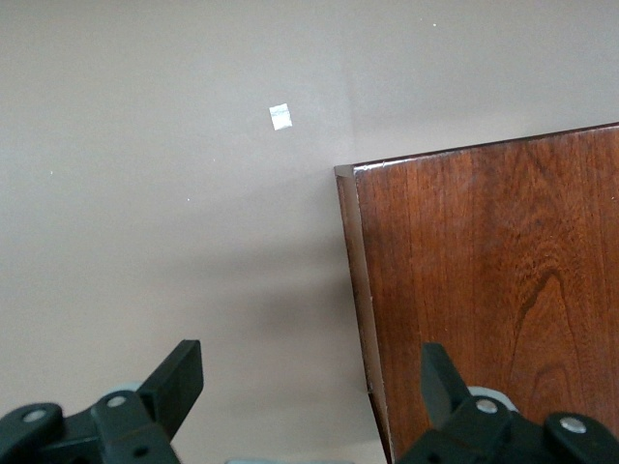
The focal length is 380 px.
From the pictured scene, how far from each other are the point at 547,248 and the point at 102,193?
20.33 inches

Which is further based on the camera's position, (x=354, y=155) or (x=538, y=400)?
(x=354, y=155)

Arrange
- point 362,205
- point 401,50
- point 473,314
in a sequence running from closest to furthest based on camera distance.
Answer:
point 362,205, point 473,314, point 401,50

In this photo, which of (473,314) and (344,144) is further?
(344,144)

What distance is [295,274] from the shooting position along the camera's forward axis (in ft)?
1.718

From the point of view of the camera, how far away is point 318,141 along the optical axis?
1.622 ft

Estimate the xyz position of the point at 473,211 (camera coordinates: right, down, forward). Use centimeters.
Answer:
(13.1, -2.0, 30.4)

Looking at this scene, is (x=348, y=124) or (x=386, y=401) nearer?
(x=386, y=401)

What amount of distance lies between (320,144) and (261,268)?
186 mm

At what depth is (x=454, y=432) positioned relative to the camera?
9.3cm

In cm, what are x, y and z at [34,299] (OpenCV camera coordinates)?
(-38.7, 8.8, 51.7)

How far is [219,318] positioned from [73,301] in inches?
8.05

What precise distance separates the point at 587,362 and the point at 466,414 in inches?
12.34

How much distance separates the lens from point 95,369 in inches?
21.16

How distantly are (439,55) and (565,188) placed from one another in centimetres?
26.6

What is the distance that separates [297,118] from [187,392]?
40.9cm

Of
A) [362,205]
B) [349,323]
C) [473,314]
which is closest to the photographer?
[362,205]

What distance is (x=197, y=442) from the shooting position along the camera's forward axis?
564mm

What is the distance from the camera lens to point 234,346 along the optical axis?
0.539m

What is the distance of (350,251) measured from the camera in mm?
468

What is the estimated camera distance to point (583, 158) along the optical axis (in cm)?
30.1

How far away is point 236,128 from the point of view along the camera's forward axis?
0.488 meters

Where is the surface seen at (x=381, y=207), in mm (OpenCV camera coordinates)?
(55, -23, 301)
